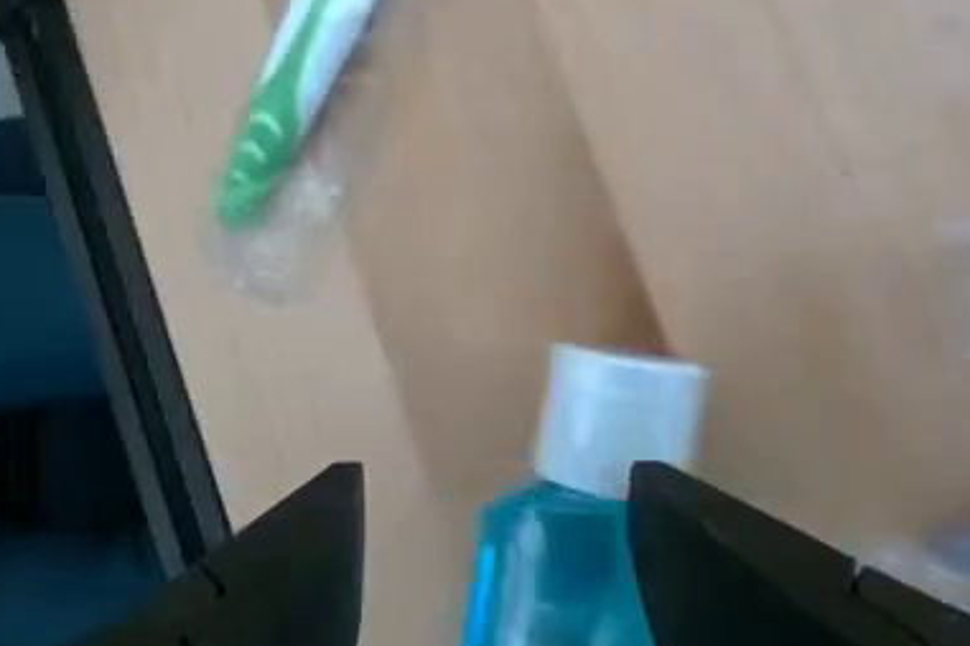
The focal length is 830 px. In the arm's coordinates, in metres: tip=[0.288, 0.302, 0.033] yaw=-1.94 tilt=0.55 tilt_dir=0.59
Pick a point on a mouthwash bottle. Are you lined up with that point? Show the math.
Mouthwash bottle: at (569, 578)
Going straight down, the gripper lands at: (535, 471)
Gap right in the image ≈ 0.005 m
Gap up in the image ≈ -0.016 m
Image right, in the arm's axes = (cos(yaw), sin(yaw)) = (cos(-1.94), sin(-1.94)) = (-0.361, -0.933)
Image up, in the arm's axes = (-sin(yaw), cos(yaw)) = (0.933, -0.361)
Move = gap right · image right + gap up · image up = 0.005 · (-0.361, -0.933) + (-0.016) · (0.933, -0.361) = (-0.017, 0.001) m
Goal = tip + move = (0.288, 0.302) + (-0.017, 0.001) = (0.271, 0.303) m
Length of the move = √((-0.017)² + 0.001²) = 0.017 m
Lined up (within 0.02 m)? 0.017 < 0.02, so yes
